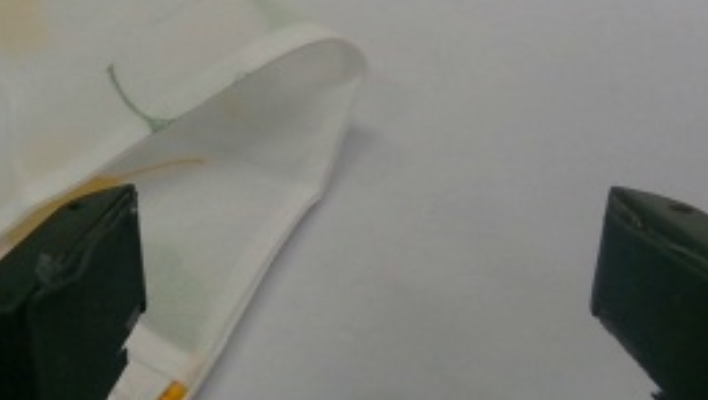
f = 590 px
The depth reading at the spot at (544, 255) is 17.4 cm.
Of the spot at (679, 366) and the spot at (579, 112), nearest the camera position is the spot at (679, 366).
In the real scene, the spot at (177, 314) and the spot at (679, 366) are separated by 12.2 cm, point to point.
